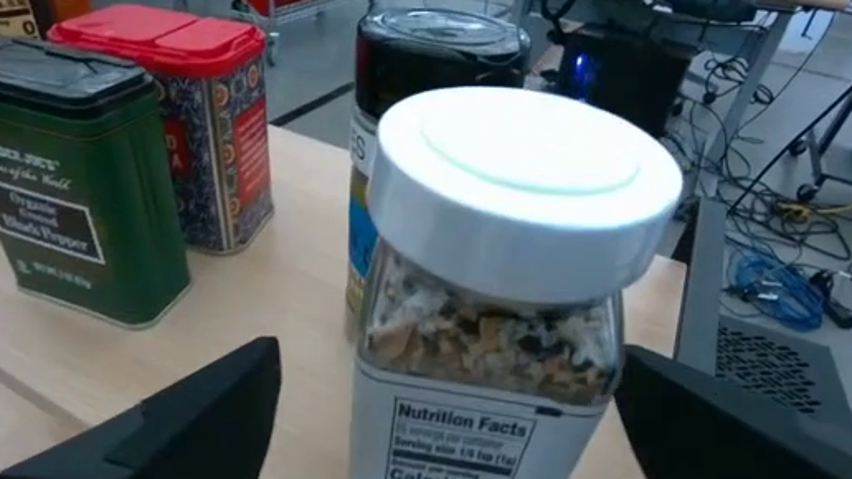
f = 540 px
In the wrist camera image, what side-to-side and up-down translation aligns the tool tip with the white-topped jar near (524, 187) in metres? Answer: right by 0.005, up by 0.042
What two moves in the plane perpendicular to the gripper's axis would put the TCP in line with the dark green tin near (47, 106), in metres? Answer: left by 0.104, up by 0.048
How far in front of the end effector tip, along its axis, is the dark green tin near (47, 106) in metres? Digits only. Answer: 0.051
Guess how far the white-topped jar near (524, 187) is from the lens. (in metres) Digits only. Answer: 0.068
